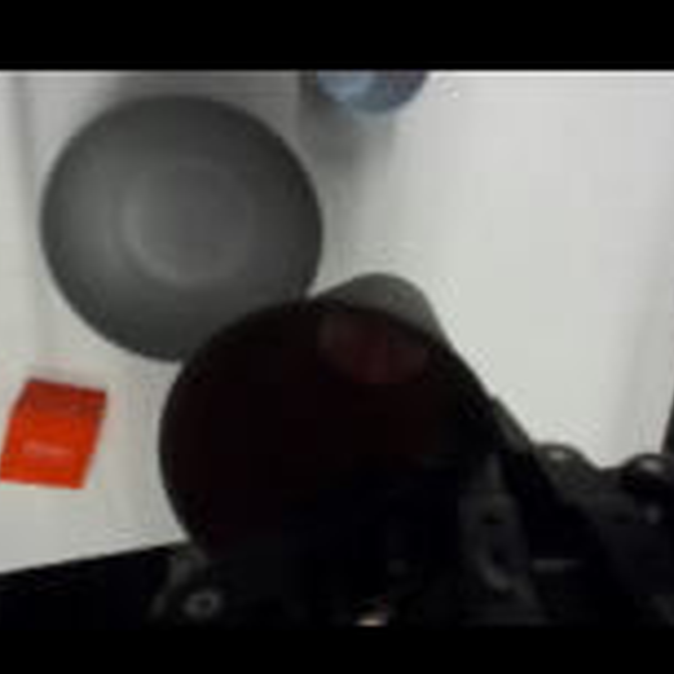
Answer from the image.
The camera sees the grey bowl at pixel (178, 222) at a depth of 41.2 centimetres.
The actual distance between pixel (46, 345) and the grey bowl at pixel (178, 222) is close to 13.5 centimetres.
The distance between the lens and pixel (513, 447) is 11.6 centimetres.
The camera is separated from pixel (513, 460) by 11.6 centimetres.
